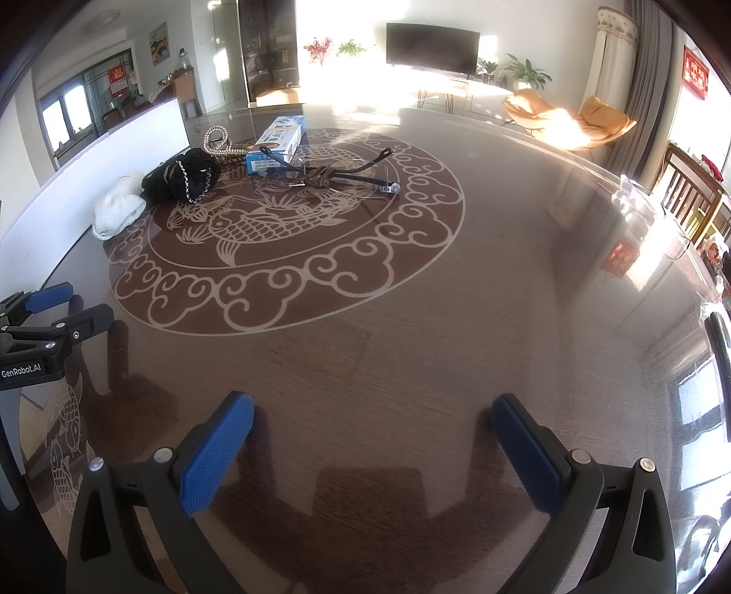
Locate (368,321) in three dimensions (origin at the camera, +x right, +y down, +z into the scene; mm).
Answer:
(-1, 4, 138)

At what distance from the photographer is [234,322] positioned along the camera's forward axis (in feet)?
0.449

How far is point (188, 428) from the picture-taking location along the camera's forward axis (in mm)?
102

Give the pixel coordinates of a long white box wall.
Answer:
[92, 168]

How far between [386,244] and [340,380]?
0.302 ft

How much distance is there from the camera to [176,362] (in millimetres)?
121

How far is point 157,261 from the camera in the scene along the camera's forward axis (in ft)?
0.550

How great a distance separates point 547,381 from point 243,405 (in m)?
0.139

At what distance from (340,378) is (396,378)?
25mm

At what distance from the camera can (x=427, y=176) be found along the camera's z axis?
0.755ft

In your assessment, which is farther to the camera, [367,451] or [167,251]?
[167,251]

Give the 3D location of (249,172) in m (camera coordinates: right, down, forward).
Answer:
(-0.119, -0.138, 0.231)

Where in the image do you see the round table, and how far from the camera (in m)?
(502, 273), 0.159 m

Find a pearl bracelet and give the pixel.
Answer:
(218, 136)

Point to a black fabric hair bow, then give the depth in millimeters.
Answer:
(182,181), 195 millimeters

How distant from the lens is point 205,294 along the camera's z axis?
0.148 meters

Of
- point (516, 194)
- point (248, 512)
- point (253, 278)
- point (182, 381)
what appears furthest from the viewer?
point (516, 194)

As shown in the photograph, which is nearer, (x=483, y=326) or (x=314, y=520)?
(x=314, y=520)

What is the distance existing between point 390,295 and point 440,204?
0.336 feet

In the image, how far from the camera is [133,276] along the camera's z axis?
159mm

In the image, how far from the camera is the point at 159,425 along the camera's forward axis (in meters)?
0.100

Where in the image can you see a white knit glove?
(118, 213)
